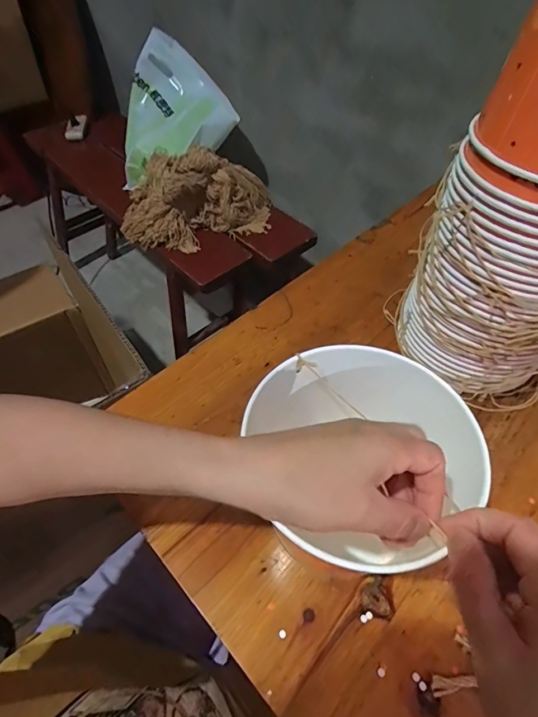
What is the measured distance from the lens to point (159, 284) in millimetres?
1442

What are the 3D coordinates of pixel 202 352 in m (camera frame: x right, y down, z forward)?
(-0.083, -0.008, 0.484)

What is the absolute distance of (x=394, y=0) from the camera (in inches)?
27.46

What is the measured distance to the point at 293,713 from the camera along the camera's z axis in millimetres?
284

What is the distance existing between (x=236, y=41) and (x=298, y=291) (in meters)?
0.901

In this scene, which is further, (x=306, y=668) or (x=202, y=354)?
(x=202, y=354)

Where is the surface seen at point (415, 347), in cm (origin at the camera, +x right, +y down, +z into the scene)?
(17.2, -1.3, 46.0)

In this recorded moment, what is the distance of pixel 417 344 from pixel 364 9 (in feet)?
2.230

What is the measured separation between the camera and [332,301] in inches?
21.10

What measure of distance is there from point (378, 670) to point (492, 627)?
0.549 ft

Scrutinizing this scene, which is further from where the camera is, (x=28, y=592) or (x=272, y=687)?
(x=28, y=592)

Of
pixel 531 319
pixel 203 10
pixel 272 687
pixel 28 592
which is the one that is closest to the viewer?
pixel 272 687

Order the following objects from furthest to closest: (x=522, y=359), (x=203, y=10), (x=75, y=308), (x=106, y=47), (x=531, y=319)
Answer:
(x=106, y=47)
(x=203, y=10)
(x=75, y=308)
(x=522, y=359)
(x=531, y=319)

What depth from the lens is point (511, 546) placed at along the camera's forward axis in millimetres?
198

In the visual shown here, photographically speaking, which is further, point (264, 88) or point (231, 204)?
point (264, 88)

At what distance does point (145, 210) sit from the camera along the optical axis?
2.967 ft

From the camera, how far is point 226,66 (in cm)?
108.3

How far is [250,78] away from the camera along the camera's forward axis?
105.7cm

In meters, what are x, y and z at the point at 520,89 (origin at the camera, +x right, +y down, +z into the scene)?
(0.172, -0.184, 0.268)

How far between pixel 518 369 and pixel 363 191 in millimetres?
695

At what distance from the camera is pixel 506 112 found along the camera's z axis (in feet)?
0.927

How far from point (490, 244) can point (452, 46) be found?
65.7cm

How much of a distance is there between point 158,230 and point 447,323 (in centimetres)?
71.8
